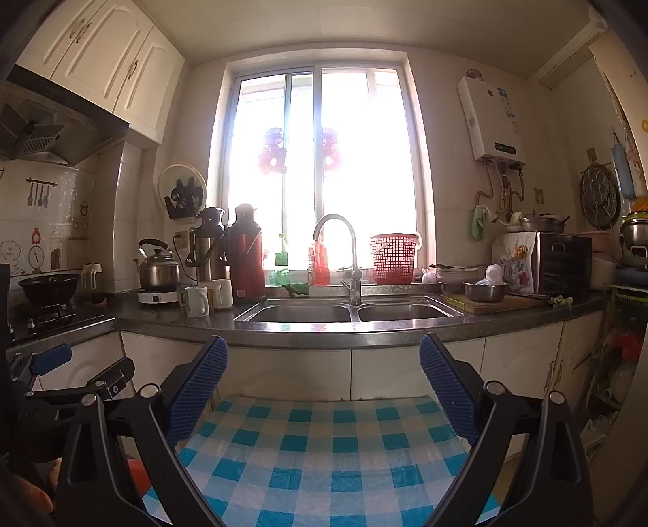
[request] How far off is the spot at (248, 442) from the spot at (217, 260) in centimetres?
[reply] 77.0 cm
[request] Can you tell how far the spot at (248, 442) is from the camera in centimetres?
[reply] 43.3 cm
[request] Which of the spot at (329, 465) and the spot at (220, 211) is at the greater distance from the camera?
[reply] The spot at (220, 211)
